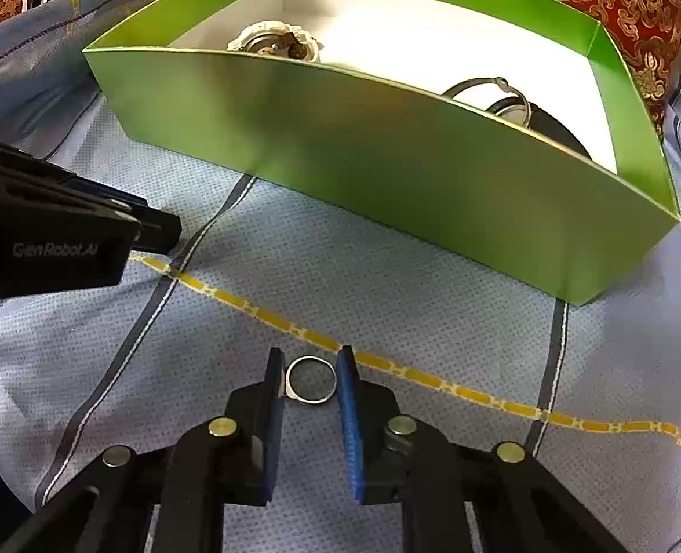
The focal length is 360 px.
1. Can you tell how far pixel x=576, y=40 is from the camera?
180 mm
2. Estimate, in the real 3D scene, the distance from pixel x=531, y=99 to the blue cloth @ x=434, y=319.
182 mm
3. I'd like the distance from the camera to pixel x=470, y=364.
130 mm
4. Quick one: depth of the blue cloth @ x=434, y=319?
139 mm
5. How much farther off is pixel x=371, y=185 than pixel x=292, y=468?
29 mm
